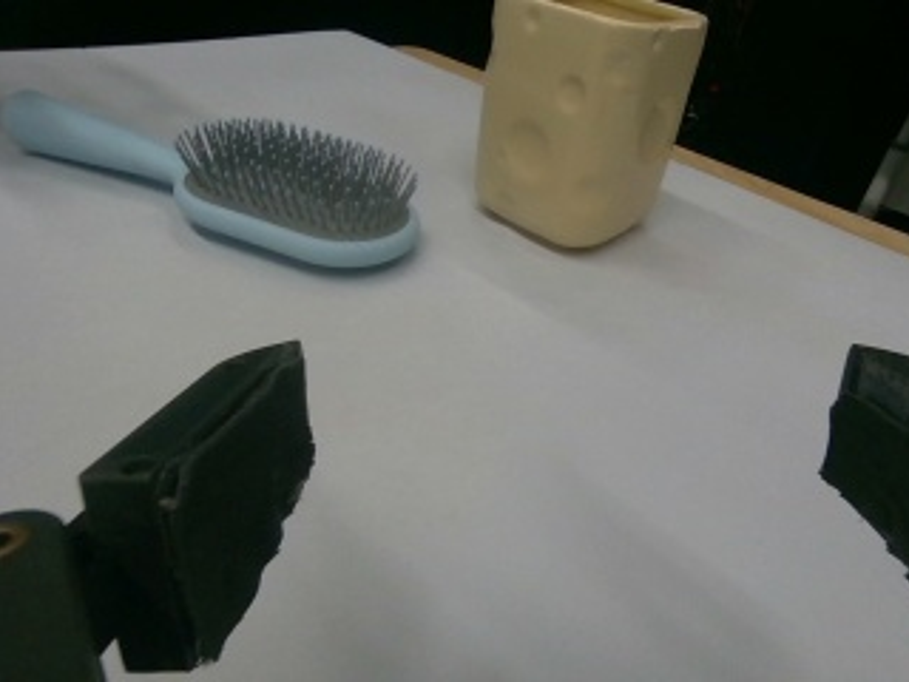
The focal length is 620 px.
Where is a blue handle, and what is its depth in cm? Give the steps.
Pixel: (52, 129)
Edge pixels: (85, 163), (102, 121)
Apparent size = √((102 − 85)² + (163 − 121)²) = 45 px
True size ≈ 2.3 cm
Distance = focal length × true size / apparent size = 620 × 2.3 / 45 = 31.7 cm
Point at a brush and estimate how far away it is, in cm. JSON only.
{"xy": [302, 191], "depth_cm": 26.9}
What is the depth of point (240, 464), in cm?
7.1
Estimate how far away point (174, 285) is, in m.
0.255
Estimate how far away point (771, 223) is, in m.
0.390
